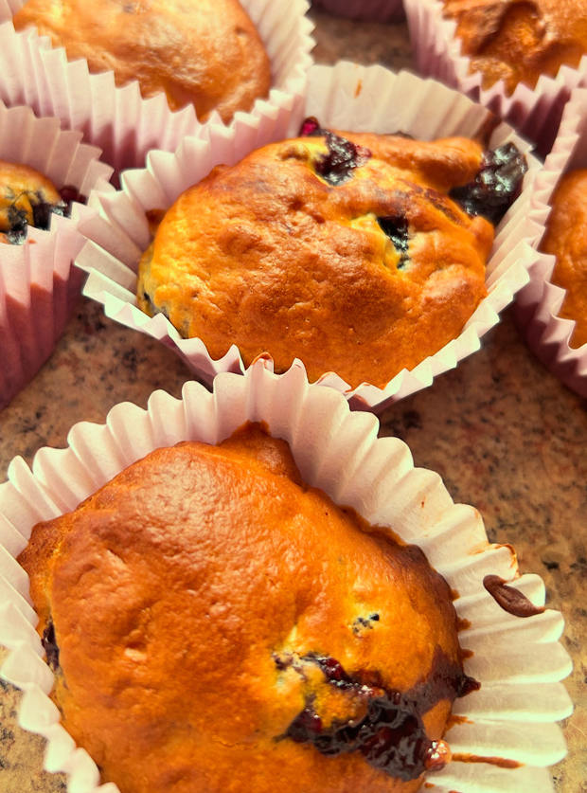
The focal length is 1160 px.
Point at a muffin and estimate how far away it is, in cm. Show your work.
Position in the image: (242, 629)
Opposite edges: (26, 549), (451, 705)
Size in the image = sqrt((451 - 26)**2 + (705 - 549)**2) = 453 px
Actual size ~ 6.0 cm
Distance from the camera = focal length * actual size / size in the image = 1160 * 6.0 / 453 = 15.4 cm
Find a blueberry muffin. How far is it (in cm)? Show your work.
Position in the image: (333, 250)
Opposite edges: (137, 290), (512, 199)
Size in the image = sqrt((512 - 137)**2 + (290 - 199)**2) = 386 px
Actual size ~ 6.1 cm
Distance from the camera = focal length * actual size / size in the image = 1160 * 6.1 / 386 = 18.3 cm
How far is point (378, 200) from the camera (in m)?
0.19
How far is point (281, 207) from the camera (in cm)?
18.4
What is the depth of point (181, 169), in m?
0.19
